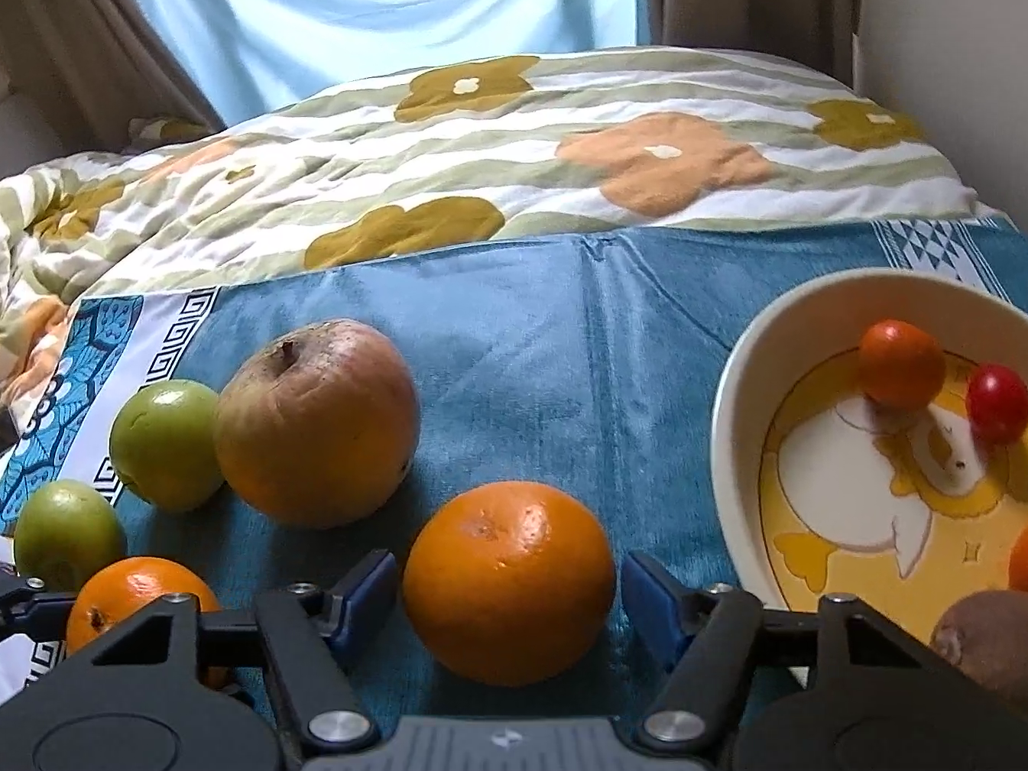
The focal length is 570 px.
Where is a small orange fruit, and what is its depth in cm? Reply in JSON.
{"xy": [511, 571], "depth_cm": 13.5}
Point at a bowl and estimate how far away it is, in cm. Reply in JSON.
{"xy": [915, 520], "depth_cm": 16.0}
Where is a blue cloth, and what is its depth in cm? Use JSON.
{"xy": [265, 34], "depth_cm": 118.1}
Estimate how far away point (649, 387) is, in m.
0.222
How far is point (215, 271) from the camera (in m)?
0.741
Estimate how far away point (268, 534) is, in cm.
20.8
